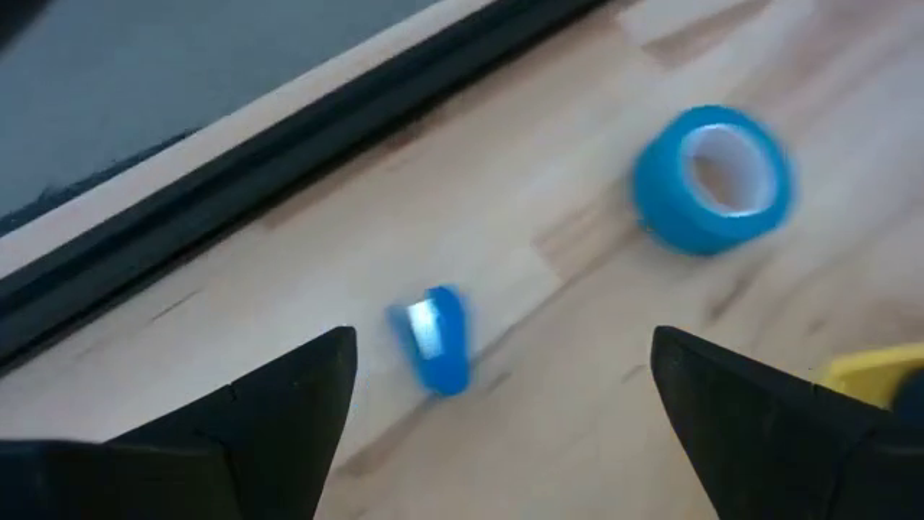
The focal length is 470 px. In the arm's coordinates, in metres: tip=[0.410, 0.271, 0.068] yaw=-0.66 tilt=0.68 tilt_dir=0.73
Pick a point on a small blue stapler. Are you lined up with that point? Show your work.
Small blue stapler: at (435, 340)
Going straight down, the gripper lands at: (472, 370)
Error right in the picture ≈ -0.013 m
Error up in the picture ≈ 0.010 m
Picture right, in the arm's axes = (cos(yaw), sin(yaw)) = (cos(-0.66), sin(-0.66)) = (0.790, -0.613)
Picture up, in the arm's axes = (-sin(yaw), cos(yaw)) = (0.613, 0.790)
Move = error right × picture right + error up × picture up = -0.013 × (0.790, -0.613) + 0.010 × (0.613, 0.790) = (-0.004, 0.016) m
Goal = tip + move = (0.410, 0.271) + (-0.004, 0.016) = (0.406, 0.287) m
Length of the move = √((-0.004)² + 0.016²) = 0.016 m
Lined up (within 0.02 m)? 0.016 < 0.02, so yes
